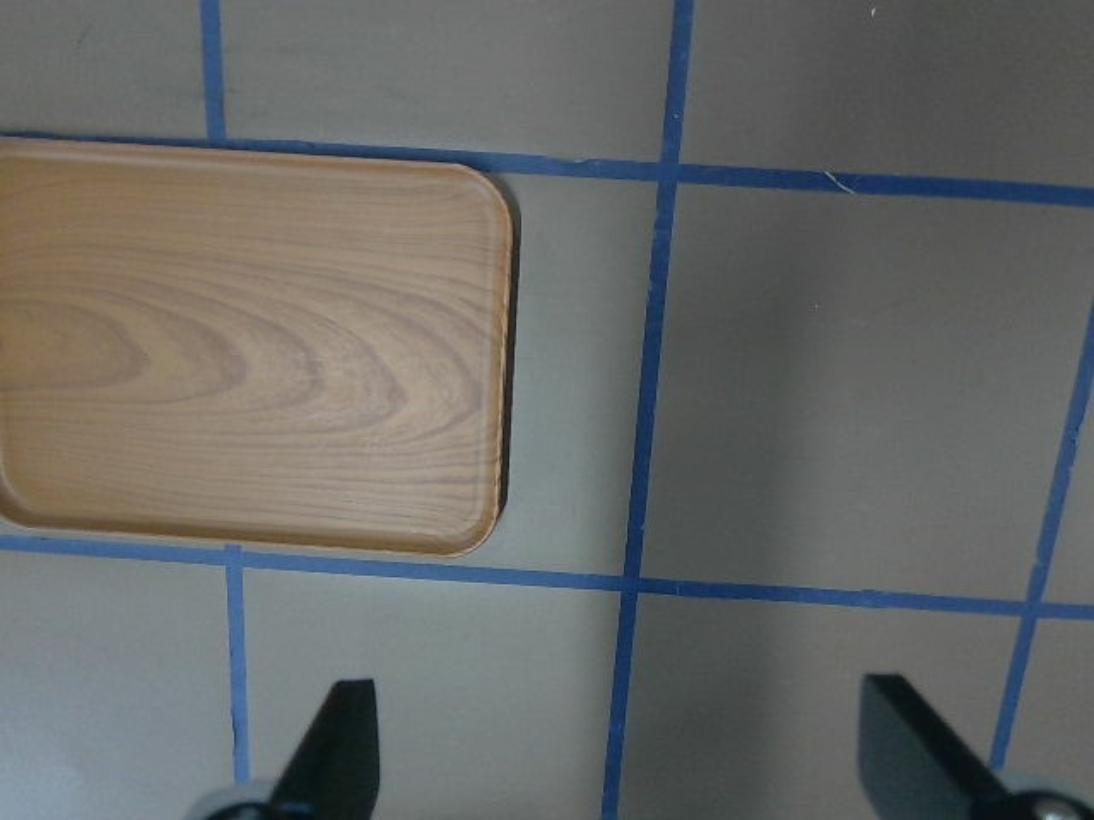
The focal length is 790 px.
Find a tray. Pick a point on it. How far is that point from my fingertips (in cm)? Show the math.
Where the fingertips would meet: at (612, 697), depth: about 16.0 cm
Tray: at (252, 342), depth: about 45.2 cm
Forward = object depth - fingertip depth = 45.2 - 16.0 = 29.2 cm
Right of the fingertips: about -18.3 cm
Down from the fingertips: about -9.8 cm
Total distance = sqrt(forward^2 + right^2 + down^2) = sqrt(29.2^2 + (-18.3)^2 + (-9.8)^2) = 35.8 cm
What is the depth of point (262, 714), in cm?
51.3
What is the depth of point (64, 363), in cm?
45.8
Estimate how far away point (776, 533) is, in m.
0.472
